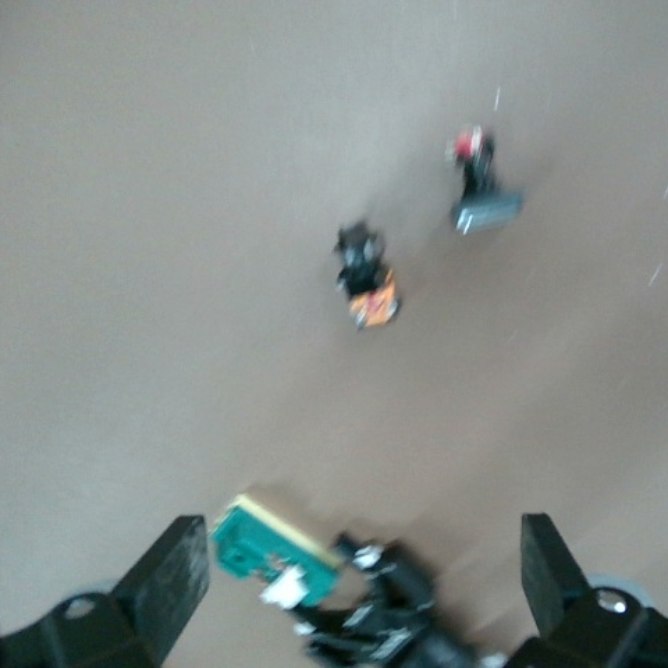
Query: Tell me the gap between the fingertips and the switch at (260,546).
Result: 35.5cm
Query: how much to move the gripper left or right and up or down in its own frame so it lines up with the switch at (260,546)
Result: left: 11.0cm / down: 16.2cm
